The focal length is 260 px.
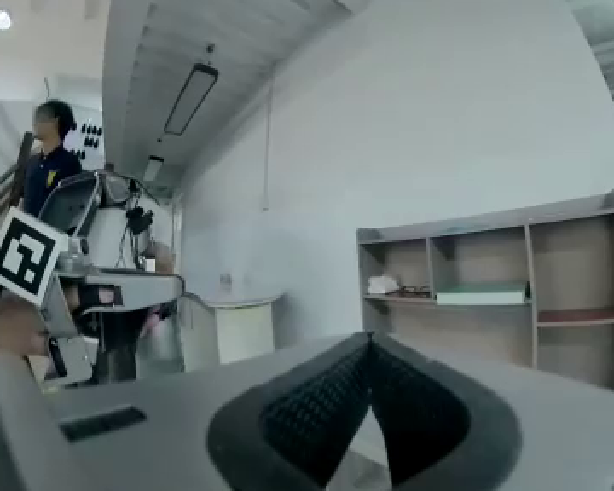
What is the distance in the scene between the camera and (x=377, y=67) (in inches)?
41.25

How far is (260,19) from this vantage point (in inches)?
56.91

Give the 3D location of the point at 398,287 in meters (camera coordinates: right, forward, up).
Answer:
(0.355, 0.979, -0.174)

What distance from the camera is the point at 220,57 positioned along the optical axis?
1.82 m

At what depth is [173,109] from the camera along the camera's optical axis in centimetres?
204.7

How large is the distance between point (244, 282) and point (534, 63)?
7.343 feet

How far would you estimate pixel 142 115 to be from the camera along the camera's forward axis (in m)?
2.60

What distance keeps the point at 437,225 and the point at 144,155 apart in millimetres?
4304

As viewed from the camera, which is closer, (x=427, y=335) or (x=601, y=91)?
(x=601, y=91)

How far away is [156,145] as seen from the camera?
3.35 m

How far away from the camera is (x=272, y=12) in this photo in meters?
1.39

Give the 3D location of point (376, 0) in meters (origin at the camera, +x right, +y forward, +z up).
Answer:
(0.316, 1.044, 1.389)

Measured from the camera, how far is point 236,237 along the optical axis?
2.28 metres

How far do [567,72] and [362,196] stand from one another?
0.95m

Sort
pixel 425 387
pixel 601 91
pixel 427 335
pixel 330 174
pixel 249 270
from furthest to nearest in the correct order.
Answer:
1. pixel 249 270
2. pixel 330 174
3. pixel 427 335
4. pixel 601 91
5. pixel 425 387

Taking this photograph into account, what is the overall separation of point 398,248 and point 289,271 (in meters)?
0.81

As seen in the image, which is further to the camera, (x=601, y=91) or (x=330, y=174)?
(x=330, y=174)

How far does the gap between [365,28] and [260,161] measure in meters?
1.22

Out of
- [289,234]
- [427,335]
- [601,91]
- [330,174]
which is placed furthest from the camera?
[289,234]

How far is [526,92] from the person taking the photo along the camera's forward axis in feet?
1.80

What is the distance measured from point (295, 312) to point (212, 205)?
1.83 metres

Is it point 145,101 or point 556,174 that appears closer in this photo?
point 556,174

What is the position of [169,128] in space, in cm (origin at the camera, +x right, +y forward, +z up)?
(-141.3, 236.8, 110.1)
